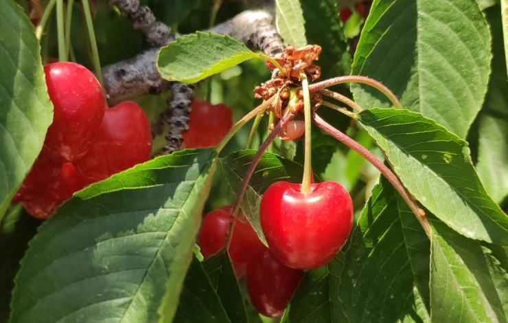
Measured in 3D, the distance from the red cherry at <72, 110> to the dried brown flower remnant at <291, 80> is 57 millimeters.
Measured in 3D, the distance from the cherry stem at <252, 168> to the sunlit leaf at <195, 58> is 31 millimeters.
Measured in 3D, the distance from the surface at <366, 277> to the surface at <93, 110> is 81 millimeters.
Measured in 3D, the distance from the surface at <391, 2> to the surface at <255, 185> is 64 millimeters.
The dried brown flower remnant at <291, 80> sits 202 millimeters from the camera.
Comparing how far the surface at <255, 185> and the red cherry at <72, 110> are from the camera, the nearer is the red cherry at <72, 110>.
